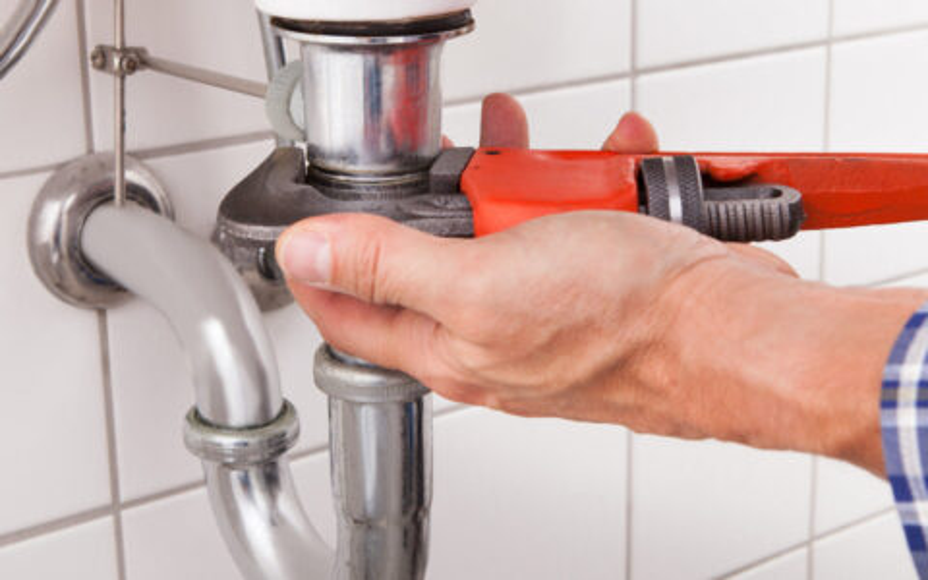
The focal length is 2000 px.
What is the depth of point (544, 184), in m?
0.77
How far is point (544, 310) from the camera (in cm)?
75.6
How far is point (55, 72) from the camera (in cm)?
87.6
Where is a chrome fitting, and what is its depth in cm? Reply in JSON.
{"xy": [70, 221], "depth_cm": 88.2}
